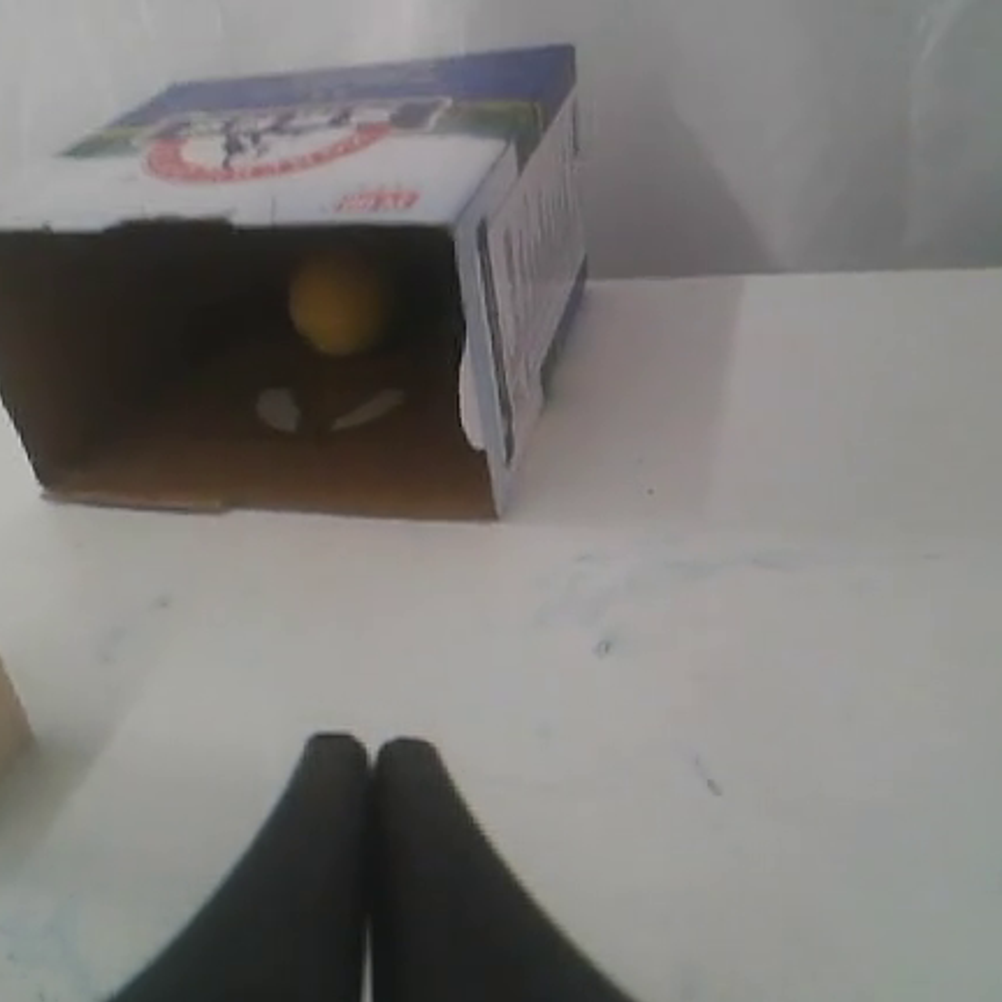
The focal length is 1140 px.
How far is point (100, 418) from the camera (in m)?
0.610
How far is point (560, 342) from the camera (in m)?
0.594
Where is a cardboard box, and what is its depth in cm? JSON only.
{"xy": [124, 272], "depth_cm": 61.9}
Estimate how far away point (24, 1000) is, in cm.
34.1
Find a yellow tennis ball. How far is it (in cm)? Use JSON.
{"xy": [339, 291], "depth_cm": 62.3}
